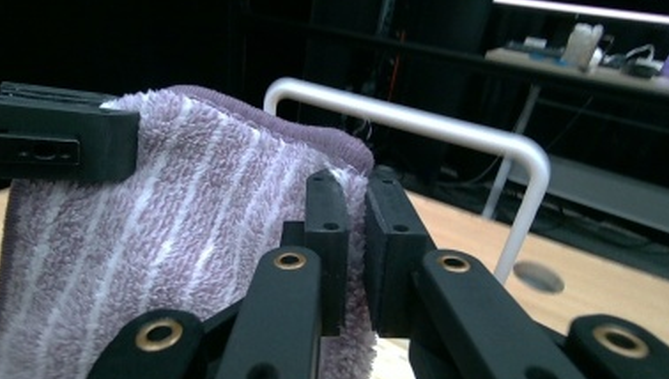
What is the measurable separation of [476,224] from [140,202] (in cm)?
44.2

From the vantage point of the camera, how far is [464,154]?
80.40 inches

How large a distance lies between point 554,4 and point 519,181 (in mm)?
662

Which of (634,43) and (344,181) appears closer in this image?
(344,181)

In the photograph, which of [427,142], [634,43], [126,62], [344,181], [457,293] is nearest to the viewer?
[457,293]

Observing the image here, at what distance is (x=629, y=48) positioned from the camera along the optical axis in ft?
4.306

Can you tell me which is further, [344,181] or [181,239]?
[181,239]

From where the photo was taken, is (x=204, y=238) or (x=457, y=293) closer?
(x=457, y=293)

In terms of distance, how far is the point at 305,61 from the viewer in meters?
1.447

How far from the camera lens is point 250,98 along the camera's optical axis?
1.576 metres

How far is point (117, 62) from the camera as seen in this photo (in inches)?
45.54

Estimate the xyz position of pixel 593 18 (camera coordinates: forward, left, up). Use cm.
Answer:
(132.4, -87.1, 57.5)

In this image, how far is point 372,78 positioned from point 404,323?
6.723ft

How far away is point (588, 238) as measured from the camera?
176.1cm

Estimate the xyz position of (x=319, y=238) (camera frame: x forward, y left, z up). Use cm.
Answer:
(7.6, 0.3, -1.0)

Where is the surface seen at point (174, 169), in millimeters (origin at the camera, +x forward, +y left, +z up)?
(127, 54, 7)

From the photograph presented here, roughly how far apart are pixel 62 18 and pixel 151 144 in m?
1.167

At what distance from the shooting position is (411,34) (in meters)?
1.964

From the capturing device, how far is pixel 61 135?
0.113 metres

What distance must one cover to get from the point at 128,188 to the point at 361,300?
8.6 cm

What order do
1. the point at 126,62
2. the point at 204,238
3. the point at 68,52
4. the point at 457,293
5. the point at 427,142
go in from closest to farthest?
the point at 457,293 < the point at 204,238 < the point at 68,52 < the point at 126,62 < the point at 427,142

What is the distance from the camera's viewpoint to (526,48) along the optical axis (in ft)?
4.235

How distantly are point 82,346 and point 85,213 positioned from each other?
4.3 centimetres
